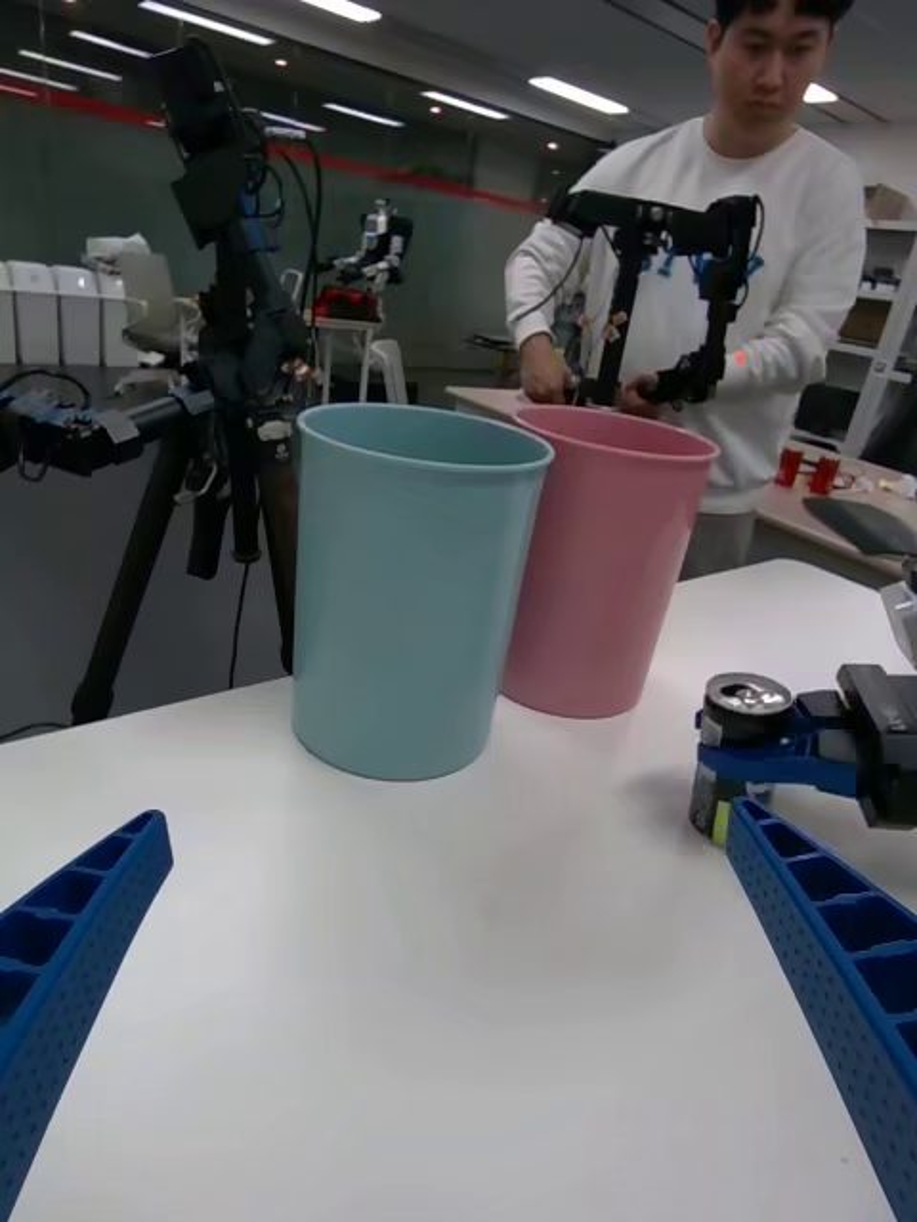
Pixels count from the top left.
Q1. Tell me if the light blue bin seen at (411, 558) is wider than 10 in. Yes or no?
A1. No.

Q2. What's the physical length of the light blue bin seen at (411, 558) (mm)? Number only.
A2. 249

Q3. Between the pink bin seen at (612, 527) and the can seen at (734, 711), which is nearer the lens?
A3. can

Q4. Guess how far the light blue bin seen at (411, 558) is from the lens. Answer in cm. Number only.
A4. 39.9

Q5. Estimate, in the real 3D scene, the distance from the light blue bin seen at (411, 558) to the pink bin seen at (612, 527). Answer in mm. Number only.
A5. 169

